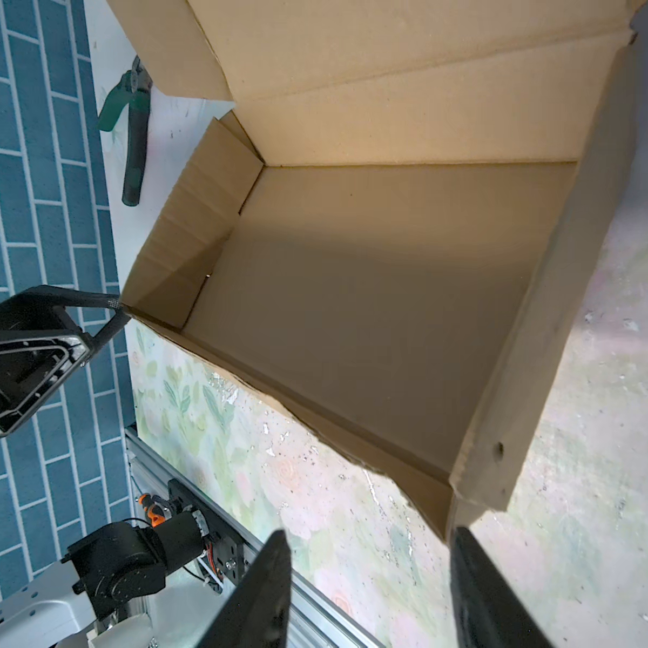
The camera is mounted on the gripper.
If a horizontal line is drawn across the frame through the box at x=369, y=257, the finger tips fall below it.
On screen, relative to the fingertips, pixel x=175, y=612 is lower.
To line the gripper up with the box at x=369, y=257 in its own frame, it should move 0.3 cm right and 3.0 cm up.
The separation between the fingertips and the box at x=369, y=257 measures 15.3 cm.
